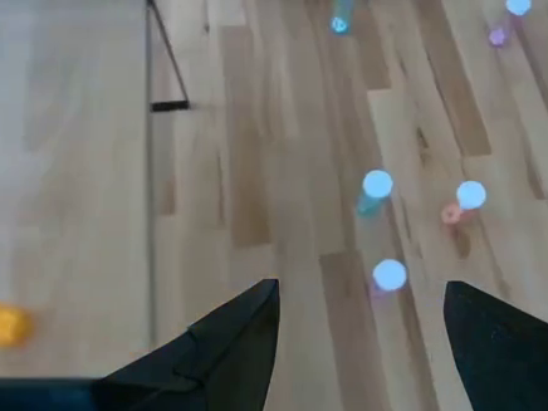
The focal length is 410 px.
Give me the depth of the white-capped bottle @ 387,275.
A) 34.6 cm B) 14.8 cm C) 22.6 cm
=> A
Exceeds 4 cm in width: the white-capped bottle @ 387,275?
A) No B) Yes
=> A
